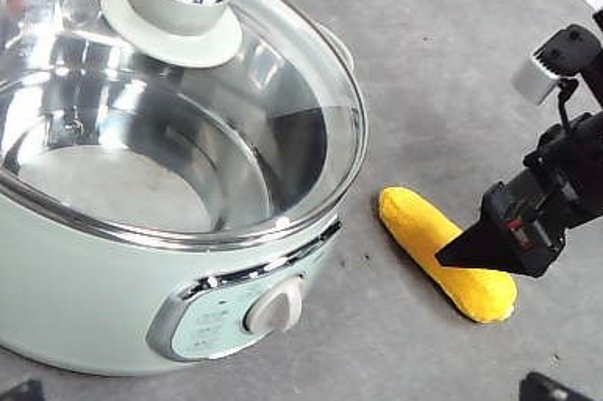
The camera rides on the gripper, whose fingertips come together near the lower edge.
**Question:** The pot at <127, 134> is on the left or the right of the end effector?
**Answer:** Left.

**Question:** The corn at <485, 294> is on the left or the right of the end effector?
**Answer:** Right.

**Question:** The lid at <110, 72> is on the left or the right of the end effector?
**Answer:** Left.

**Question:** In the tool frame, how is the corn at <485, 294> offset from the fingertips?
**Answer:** 14.6 cm to the right, 13.4 cm down and 35.8 cm forward.

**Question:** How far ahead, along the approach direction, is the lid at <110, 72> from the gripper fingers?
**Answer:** Roughly 34.9 cm.

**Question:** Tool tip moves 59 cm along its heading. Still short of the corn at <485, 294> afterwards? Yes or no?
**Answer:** No.

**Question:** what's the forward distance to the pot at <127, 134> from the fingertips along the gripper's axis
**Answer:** Roughly 37.6 cm.

